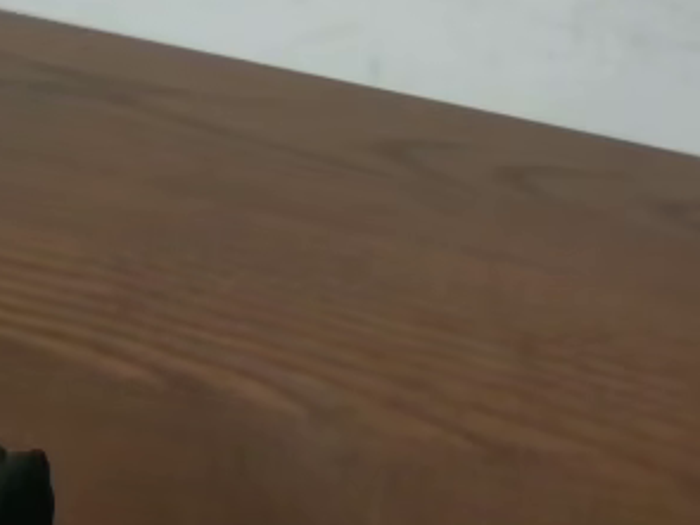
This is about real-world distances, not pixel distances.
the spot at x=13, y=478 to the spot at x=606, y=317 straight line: 37.4 centimeters
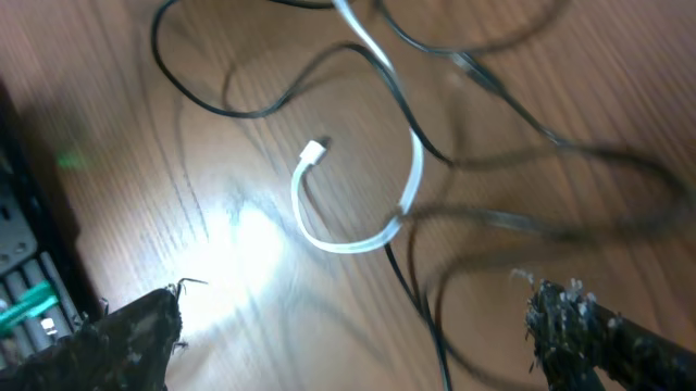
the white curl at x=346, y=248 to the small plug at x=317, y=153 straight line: 8.2 centimeters
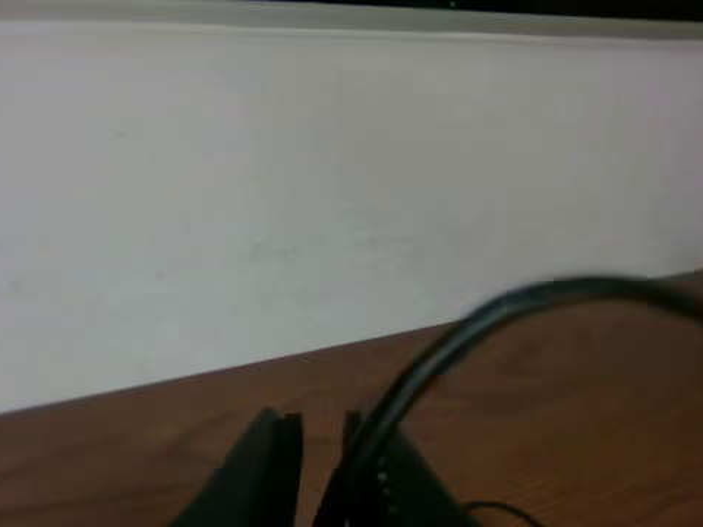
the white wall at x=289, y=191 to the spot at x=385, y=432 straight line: 42.4 centimeters
